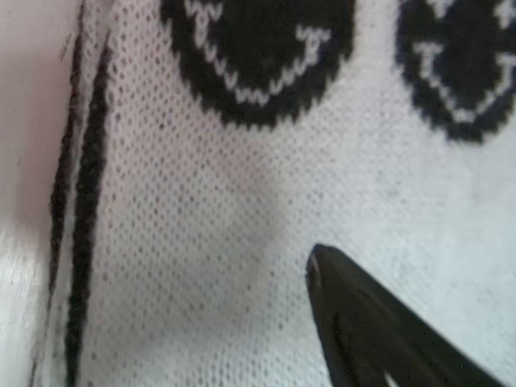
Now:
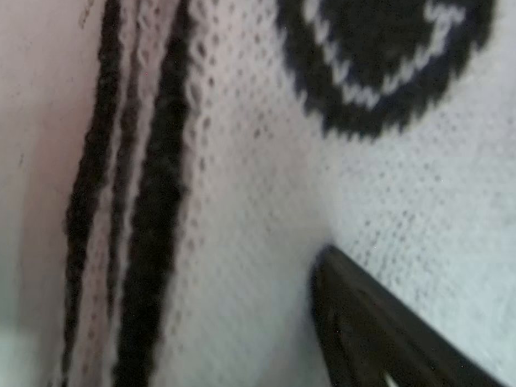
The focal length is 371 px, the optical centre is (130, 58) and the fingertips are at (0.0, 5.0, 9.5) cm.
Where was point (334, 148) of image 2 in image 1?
[236, 136]
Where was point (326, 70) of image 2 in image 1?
[219, 79]
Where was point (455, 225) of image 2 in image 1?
[352, 199]
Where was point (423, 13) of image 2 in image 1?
[294, 34]
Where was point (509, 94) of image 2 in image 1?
[378, 92]
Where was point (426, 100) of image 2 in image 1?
[310, 98]
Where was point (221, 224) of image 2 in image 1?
[133, 189]
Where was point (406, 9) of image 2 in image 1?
[280, 33]
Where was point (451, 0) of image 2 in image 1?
[317, 24]
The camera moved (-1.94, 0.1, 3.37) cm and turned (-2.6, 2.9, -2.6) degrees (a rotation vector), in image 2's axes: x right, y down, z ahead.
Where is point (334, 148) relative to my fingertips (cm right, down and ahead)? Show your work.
Same point in image 1: (236, 136)
Lens distortion: small
Without the rotation = (236, 136) rotated by (2.6, -2.9, 2.6) degrees = (212, 122)
Shift in x = 212 - 334 = -122 px
Pixels from centre = 212 - 130 = 82 px
Depth = (focal length * move right - pixels from centre * move ahead) / shift = (371 * (-1.94) - 82 * 3.37) / (-122) = (-719.74 - 276.34) / (-122) = -996.08 / (-122) = 8.2 cm
Right of the camera ≈ 4.5 cm
Down from the camera ≈ 1.8 cm
From the fingertips = (right, down, depth) - fingertips = (4.5, 1.8, 8.2) - (0.0, 5.0, 9.5) = (4.5, -3.2, -1.3) cm
Would closing now pinch that exact spot? no
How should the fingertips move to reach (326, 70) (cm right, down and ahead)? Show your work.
Same point in image 1: (219, 79)
Lens distortion: small
Without the rotation = (219, 79) rotated by (2.6, -2.9, 2.6) degrees = (199, 66)
Shift in x = 199 - 326 = -127 px
Pixels from centre = 199 - 130 = 69 px
Depth = (focal length * move right - pixels from centre * move ahead) / shift = (371 * (-1.94) - 69 * 3.37) / (-127) = (-719.74 - 232.53) / (-127) = -952.27 / (-127) = 7.5 cm
Right of the camera = (x - centre x) * depth / focal length = (326 - 130) * 7.5 / 371 = 4.0 cm
Down from the camera = (y - centre y) * depth / focal length = (70 - 58) * 7.5 / 371 = 0.2 cm
From the fingertips = (right, down, depth) - fingertips = (4.0, 0.2, 7.5) - (0.0, 5.0, 9.5) = (4.0, -4.8, -2.0) cm
Would closing now pinch that exact spot? no
